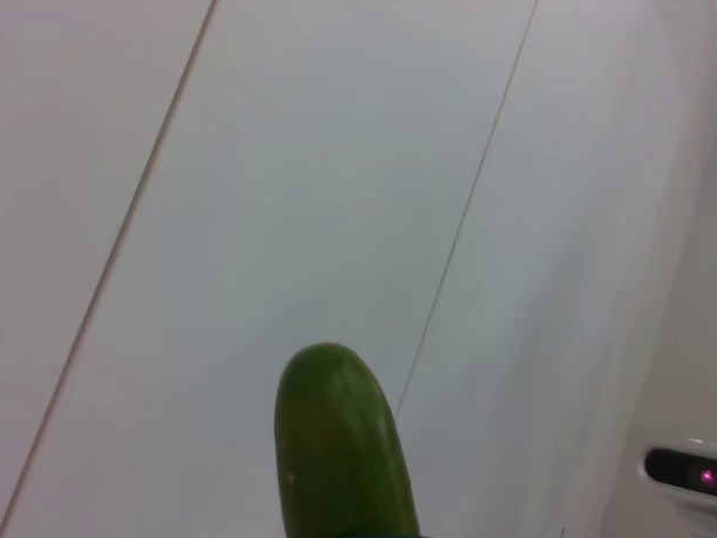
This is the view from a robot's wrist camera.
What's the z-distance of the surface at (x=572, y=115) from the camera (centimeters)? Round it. 86 centimeters.
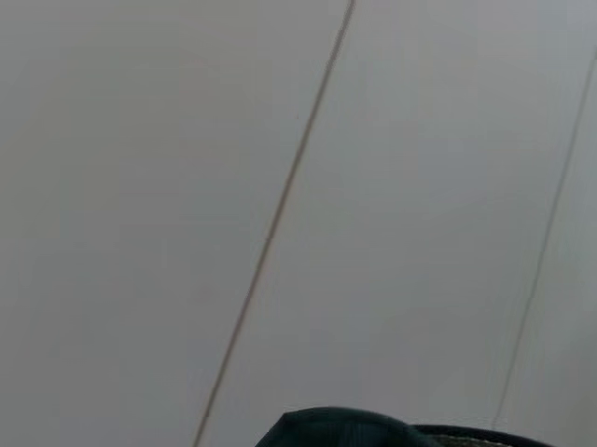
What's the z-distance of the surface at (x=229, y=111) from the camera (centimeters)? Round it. 39 centimeters.
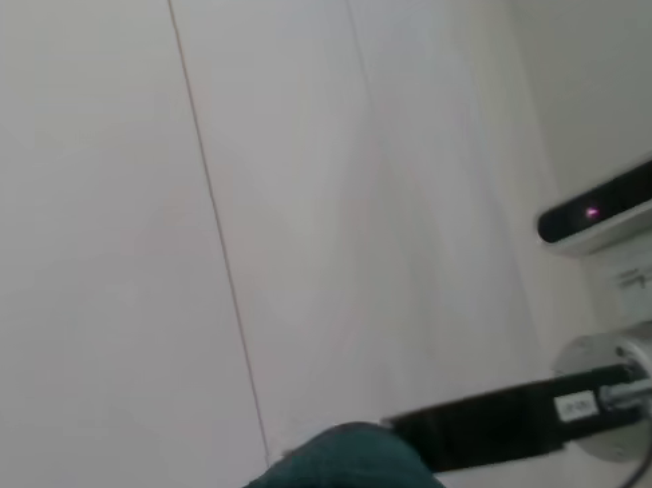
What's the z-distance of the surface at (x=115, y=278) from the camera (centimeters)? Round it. 59 centimeters.
